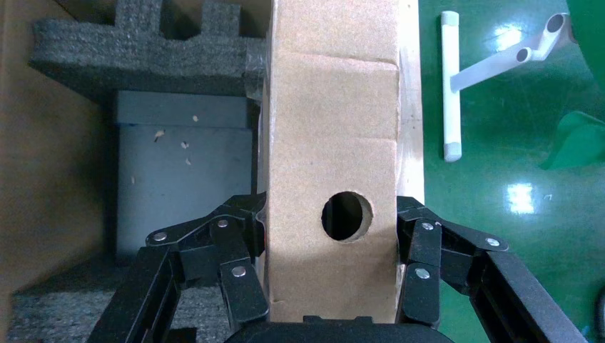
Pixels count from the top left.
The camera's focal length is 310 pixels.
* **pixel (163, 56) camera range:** 319 millimetres
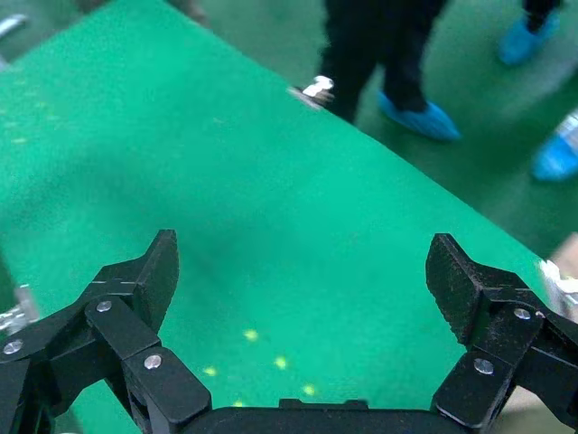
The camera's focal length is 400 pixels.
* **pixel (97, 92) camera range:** 819 millimetres
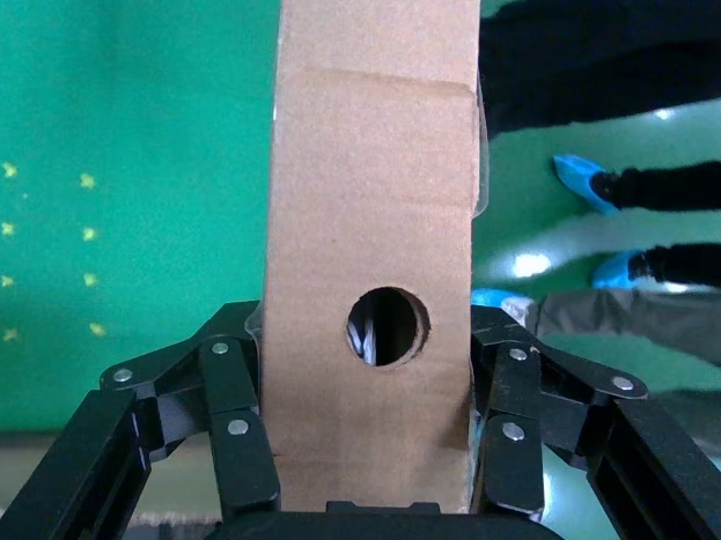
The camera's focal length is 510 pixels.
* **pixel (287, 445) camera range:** 115 millimetres
